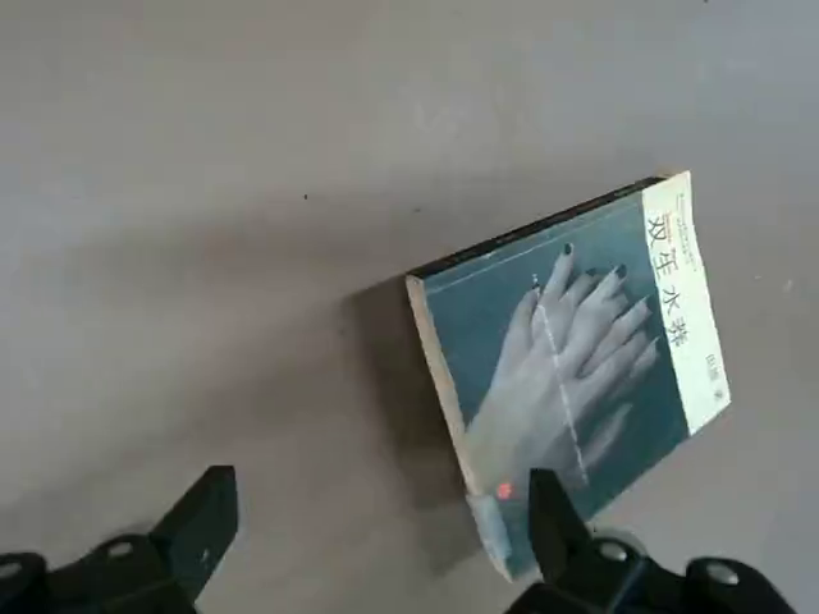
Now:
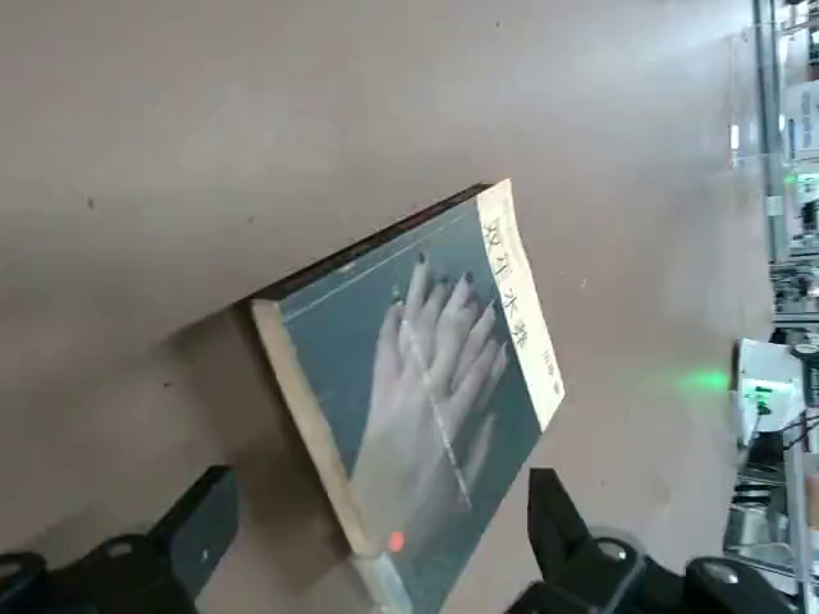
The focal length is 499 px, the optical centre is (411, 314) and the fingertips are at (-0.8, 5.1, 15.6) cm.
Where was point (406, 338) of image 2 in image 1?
[539, 320]
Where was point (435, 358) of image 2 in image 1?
[569, 342]
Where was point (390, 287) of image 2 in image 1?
[530, 274]
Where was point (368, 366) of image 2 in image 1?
[499, 340]
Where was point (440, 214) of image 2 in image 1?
[597, 208]
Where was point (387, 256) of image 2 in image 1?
[530, 247]
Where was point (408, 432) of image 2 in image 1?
[529, 403]
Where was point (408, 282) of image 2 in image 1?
[550, 271]
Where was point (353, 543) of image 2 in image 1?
[467, 482]
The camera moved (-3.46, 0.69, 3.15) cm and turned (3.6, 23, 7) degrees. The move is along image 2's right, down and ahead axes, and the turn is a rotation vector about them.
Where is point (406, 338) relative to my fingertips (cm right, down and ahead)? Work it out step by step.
In image 1: (539, 320)
Lens distortion: small
Corrected for the turn = (539, 320) rotated by (-3.6, -23, -7) degrees = (338, 348)
Parallax in x = 338 − 406 = -68 px
Pixels from centre = 338 − 411 = -73 px
Depth = (focal length × move right − pixels from centre × move ahead) / parallax = (499 × (-3.46) − (-73) × 3.15) / (-68) = (-1726.54 − (-229.95)) / (-68) = -1496.59 / (-68) = 22.0 cm
Right of the camera = (x − centre x) × depth / focal length = (406 − 411) × 22.0 / 499 = -0.2 cm
Down from the camera = (y − centre y) × depth / focal length = (338 − 314) × 22.0 / 499 = 1.1 cm
Offset = (right, down, depth) − fingertips = (-0.2, 1.1, 22.0) − (-0.8, 5.1, 15.6) = (0.6, -4.0, 6.4) cm
Between the fingers? no
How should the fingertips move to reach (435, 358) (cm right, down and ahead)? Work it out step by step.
In image 1: (569, 342)
Lens distortion: small
Corrected for the turn = (569, 342) rotated by (-3.6, -23, -7) degrees = (368, 365)
Parallax in x = 368 − 435 = -67 px
Pixels from centre = 368 − 411 = -43 px
Depth = (focal length × move right − pixels from centre × move ahead) / parallax = (499 × (-3.46) − (-43) × 3.15) / (-67) = (-1726.54 − (-135.45)) / (-67) = -1591.09 / (-67) = 23.7 cm
Right of the camera = (x − centre x) × depth / focal length = (435 − 411) × 23.7 / 499 = 1.1 cm
Down from the camera = (y − centre y) × depth / focal length = (358 − 314) × 23.7 / 499 = 2.1 cm
Offset = (right, down, depth) − fingertips = (1.1, 2.1, 23.7) − (-0.8, 5.1, 15.6) = (1.9, -3.0, 8.1) cm
Between the fingers? no
